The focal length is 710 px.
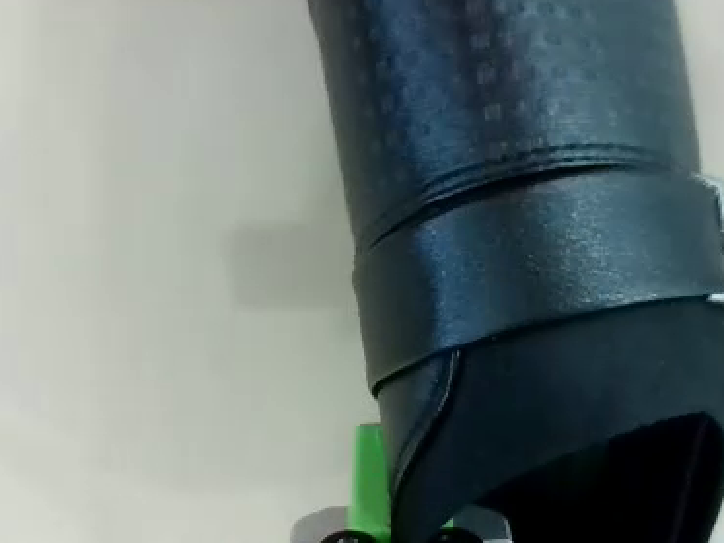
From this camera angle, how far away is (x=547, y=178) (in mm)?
95

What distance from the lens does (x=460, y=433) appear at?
98 mm

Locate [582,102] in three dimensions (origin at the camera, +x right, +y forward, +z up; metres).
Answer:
(0.032, 0.096, 0.024)

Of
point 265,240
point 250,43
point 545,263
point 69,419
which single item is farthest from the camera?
point 69,419

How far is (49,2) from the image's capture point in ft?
0.635

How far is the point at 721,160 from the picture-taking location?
0.747 feet

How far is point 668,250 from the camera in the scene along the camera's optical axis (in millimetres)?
95

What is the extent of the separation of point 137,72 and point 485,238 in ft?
0.491

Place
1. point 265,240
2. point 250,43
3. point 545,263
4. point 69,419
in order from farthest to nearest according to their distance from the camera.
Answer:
point 69,419
point 265,240
point 250,43
point 545,263

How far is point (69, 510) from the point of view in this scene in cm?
27.4

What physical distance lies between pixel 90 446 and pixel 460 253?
8.48 inches

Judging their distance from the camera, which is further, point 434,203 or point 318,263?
point 318,263

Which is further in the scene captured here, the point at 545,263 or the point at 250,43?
the point at 250,43

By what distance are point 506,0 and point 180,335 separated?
0.180m

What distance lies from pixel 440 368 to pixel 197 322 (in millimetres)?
157

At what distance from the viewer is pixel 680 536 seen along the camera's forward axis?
0.368ft

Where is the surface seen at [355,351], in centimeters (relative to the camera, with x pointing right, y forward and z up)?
(-0.2, 24.9, -2.8)

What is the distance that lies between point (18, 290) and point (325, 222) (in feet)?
0.372

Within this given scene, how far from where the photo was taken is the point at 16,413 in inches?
9.98

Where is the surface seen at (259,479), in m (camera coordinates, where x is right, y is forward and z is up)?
(-0.041, 0.271, -0.083)

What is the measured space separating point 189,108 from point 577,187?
0.487ft

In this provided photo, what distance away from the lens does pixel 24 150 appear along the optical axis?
0.212 metres

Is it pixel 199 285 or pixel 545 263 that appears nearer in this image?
pixel 545 263
